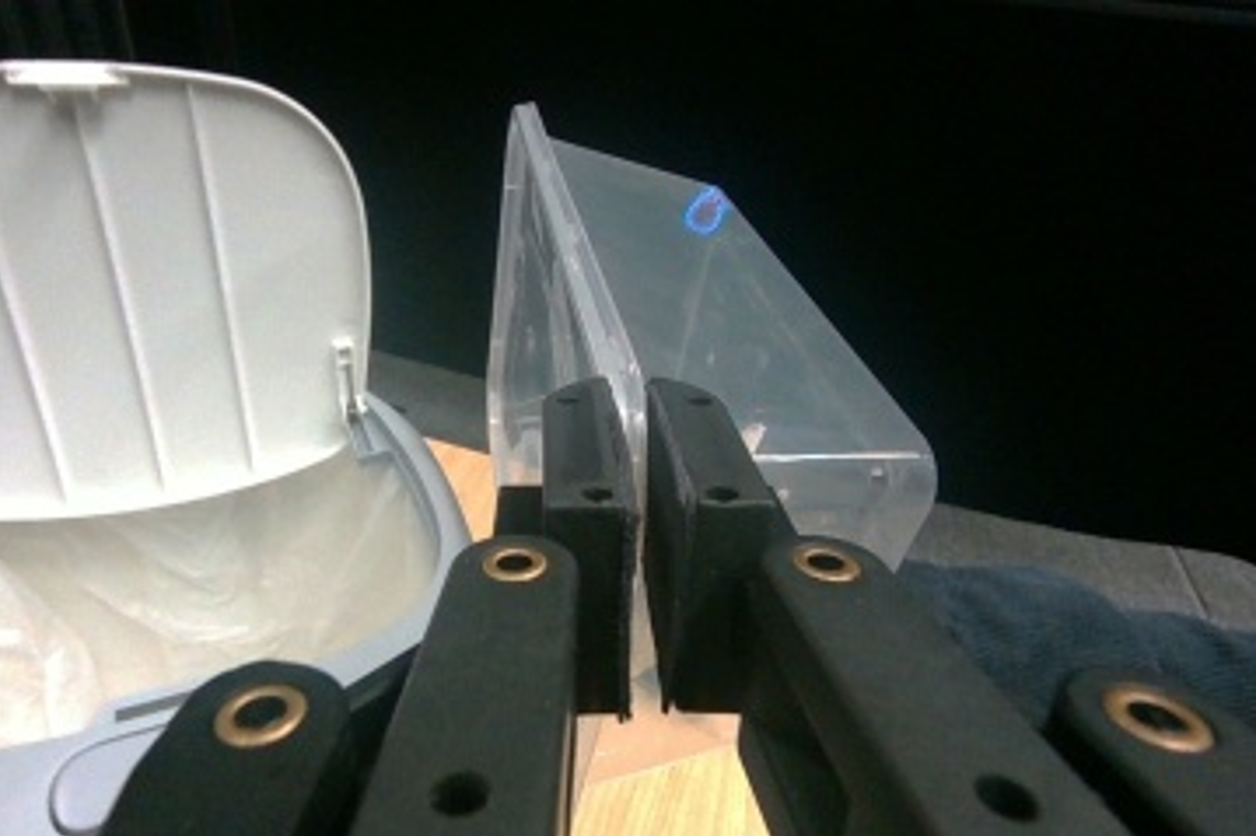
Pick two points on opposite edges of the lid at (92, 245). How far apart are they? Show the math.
Real size ≈ 15.4 cm
Opposite edges: (92, 64), (92, 512)
Size in pixels = 512 - 64 = 448 px
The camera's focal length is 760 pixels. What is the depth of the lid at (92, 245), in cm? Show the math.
Depth = focal length × real size / size in pixels = 760 × 15.4 / 448 = 26.1 cm
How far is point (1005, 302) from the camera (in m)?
1.156
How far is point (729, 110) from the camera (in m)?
1.132
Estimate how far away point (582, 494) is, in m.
0.083
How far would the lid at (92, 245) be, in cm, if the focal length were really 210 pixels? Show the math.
Depth = focal length × real size / size in pixels = 210 × 15.4 / 448 = 7.2 cm
